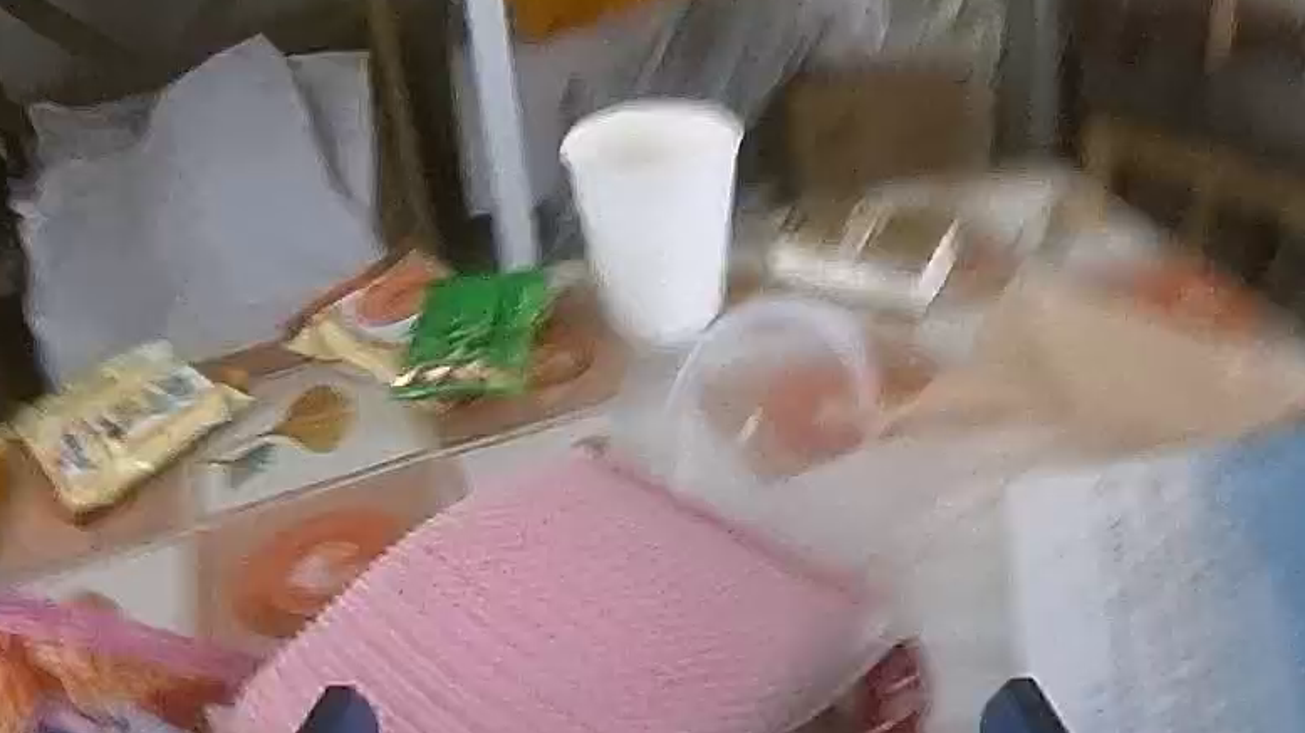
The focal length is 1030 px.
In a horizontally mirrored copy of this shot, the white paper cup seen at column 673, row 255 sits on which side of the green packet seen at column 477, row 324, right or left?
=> Left
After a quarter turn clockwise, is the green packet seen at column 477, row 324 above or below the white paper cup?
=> Above
